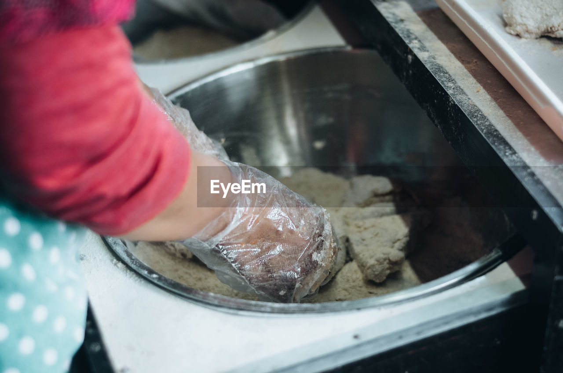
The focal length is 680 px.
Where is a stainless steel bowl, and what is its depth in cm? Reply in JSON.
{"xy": [346, 135], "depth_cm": 76.1}
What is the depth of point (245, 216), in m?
0.52
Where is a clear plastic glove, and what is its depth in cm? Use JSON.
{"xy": [257, 227], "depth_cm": 52.3}
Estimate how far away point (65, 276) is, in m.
0.44
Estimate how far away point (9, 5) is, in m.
0.36
